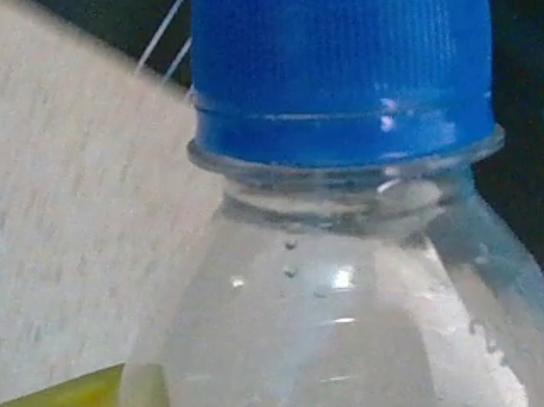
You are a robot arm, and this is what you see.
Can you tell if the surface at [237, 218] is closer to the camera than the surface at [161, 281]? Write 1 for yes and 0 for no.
1
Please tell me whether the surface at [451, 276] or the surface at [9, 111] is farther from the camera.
The surface at [9, 111].
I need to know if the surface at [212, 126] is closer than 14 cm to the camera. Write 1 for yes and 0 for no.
1
